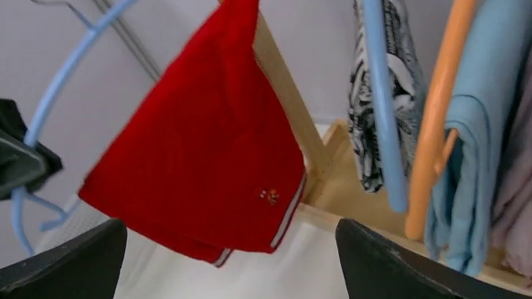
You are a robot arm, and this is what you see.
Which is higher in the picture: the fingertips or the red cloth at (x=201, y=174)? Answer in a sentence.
The red cloth at (x=201, y=174) is higher in the picture.
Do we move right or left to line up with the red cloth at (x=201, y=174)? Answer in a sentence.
Measured against the claw, the red cloth at (x=201, y=174) lies left.
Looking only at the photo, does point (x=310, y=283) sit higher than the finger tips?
No.
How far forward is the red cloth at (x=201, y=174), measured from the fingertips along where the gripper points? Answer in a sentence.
The remaining forward travel before the fingers are even with the red cloth at (x=201, y=174) is 7.7 in.
